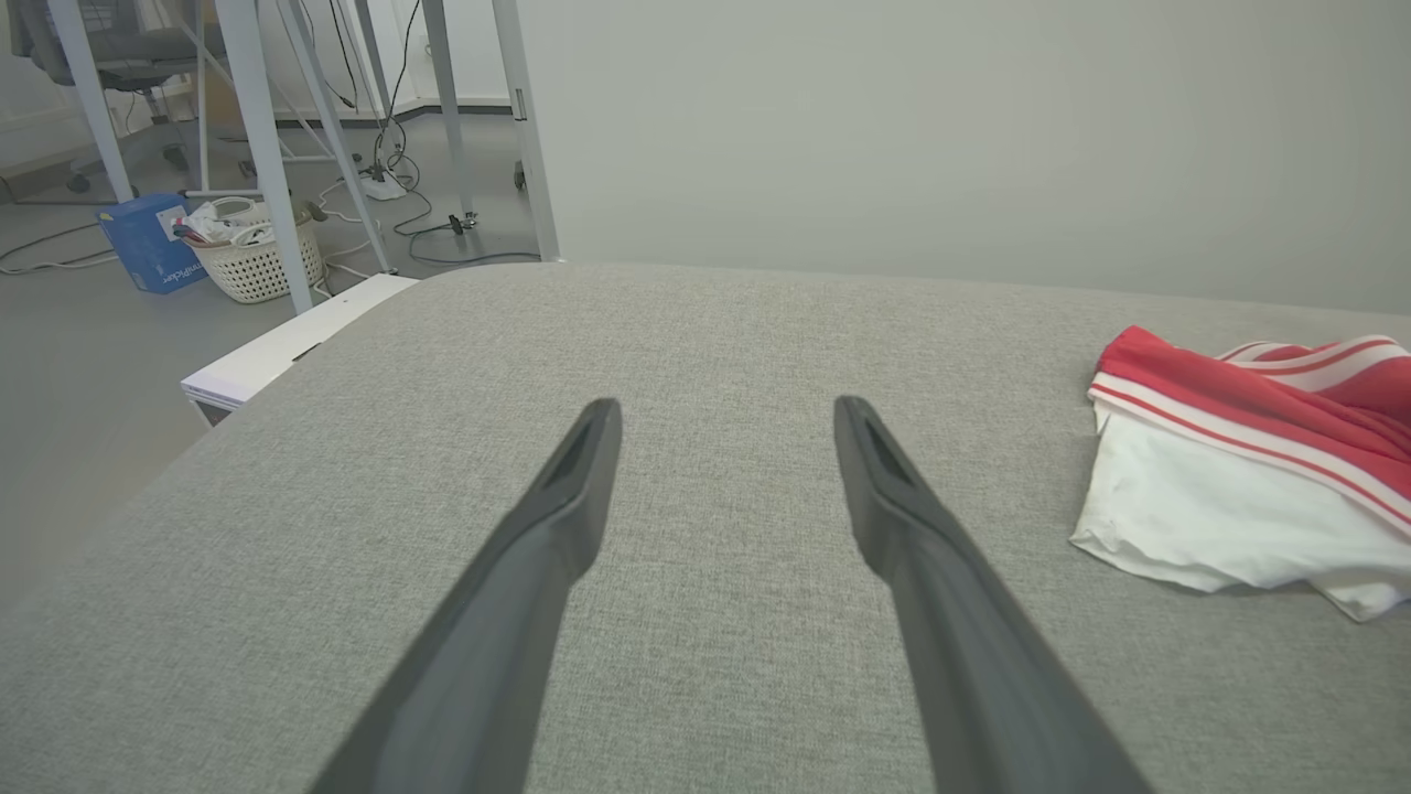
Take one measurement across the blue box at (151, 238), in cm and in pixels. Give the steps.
Real span ≈ 20.7 cm
Endpoints: (137, 198), (170, 291)
Apparent span = √((170 - 137)² + (291 - 198)²) = 99 px
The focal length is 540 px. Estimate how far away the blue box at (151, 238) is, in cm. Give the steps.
Depth = focal length × real span / apparent span = 540 × 20.7 / 99 = 112.9 cm
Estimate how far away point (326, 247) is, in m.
1.376
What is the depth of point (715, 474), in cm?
24.5
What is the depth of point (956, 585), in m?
0.066
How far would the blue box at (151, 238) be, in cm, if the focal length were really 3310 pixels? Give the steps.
Depth = focal length × real span / apparent span = 3310 × 20.7 / 99 = 692.1 cm
